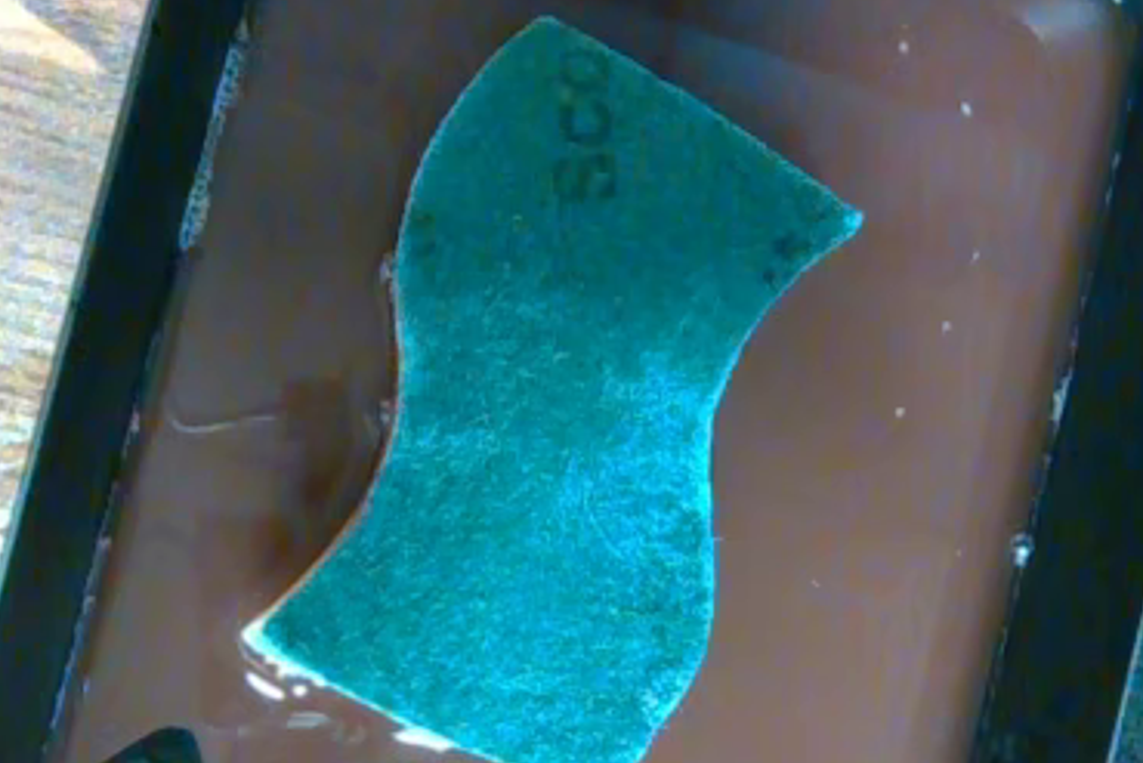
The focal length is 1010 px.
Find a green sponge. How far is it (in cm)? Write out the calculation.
Pixel: (616, 230)
Endpoints: (440, 735), (681, 90)
Size in the image = sqrt((681 - 440)^2 + (735 - 90)^2) = 689 px
True size: about 11.4 cm
Depth = focal length * true size / size in the image = 1010 * 11.4 / 689 = 16.7 cm
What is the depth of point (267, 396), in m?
0.177
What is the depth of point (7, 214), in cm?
17.6
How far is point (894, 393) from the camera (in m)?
0.203
